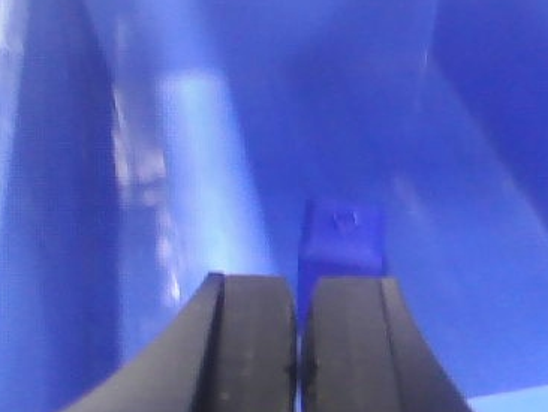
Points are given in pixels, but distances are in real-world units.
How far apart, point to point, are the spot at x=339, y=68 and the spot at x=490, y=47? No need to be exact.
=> About 0.14m
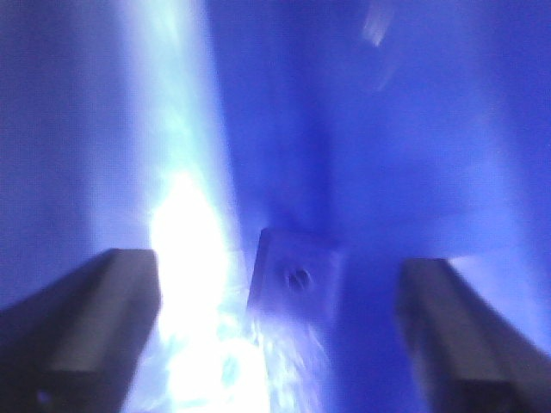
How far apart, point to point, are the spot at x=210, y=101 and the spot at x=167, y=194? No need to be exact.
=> About 0.08m
